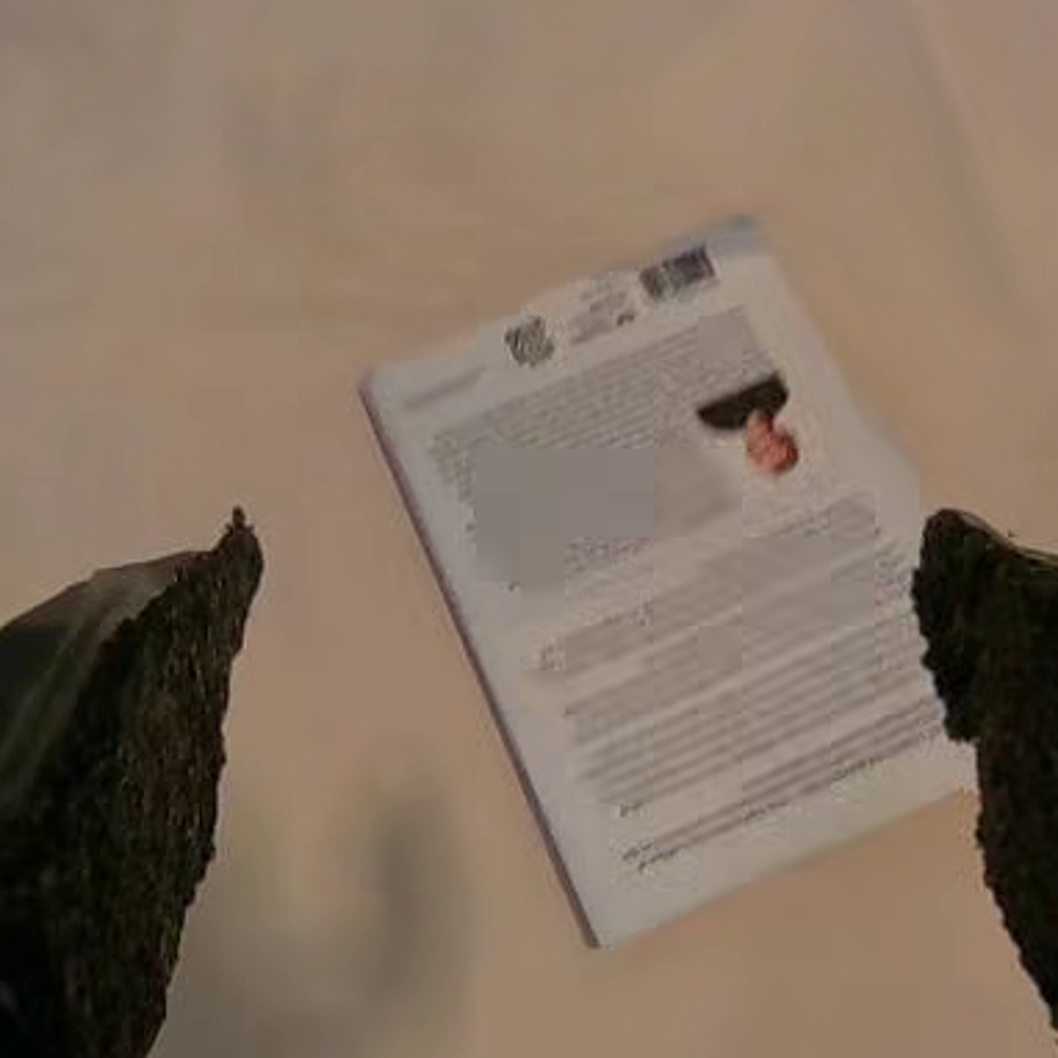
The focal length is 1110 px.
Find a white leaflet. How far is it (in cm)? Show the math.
Location: (677, 563)
Edge pixels: (574, 284), (812, 854)
Apparent size = sqrt((812 - 574)**2 + (854 - 284)**2) = 618 px
Actual size ~ 19.6 cm
Depth = focal length * actual size / apparent size = 1110 * 19.6 / 618 = 35.2 cm
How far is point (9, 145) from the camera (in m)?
0.432
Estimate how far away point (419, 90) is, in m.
0.432
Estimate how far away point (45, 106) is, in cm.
43.9
